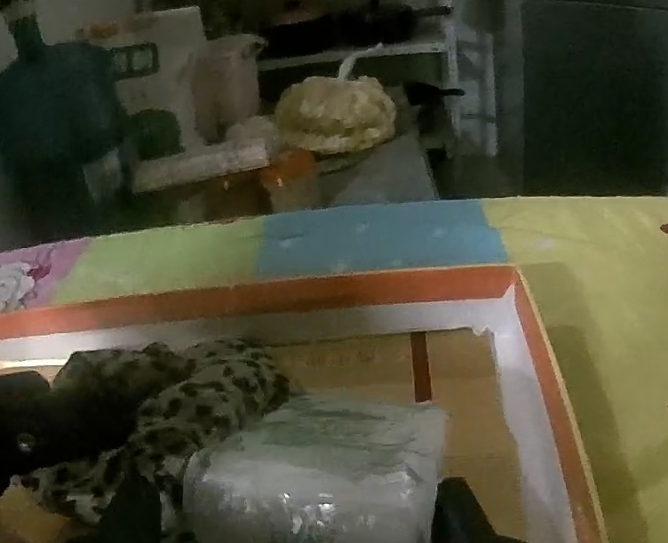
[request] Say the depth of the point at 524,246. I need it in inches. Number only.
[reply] 11.0
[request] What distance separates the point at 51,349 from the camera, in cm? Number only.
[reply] 23.9
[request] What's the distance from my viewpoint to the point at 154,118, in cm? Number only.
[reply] 115.4
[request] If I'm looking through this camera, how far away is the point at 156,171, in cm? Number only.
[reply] 93.2
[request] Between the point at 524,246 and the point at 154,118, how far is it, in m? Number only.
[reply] 1.061
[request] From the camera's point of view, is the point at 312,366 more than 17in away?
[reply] No.
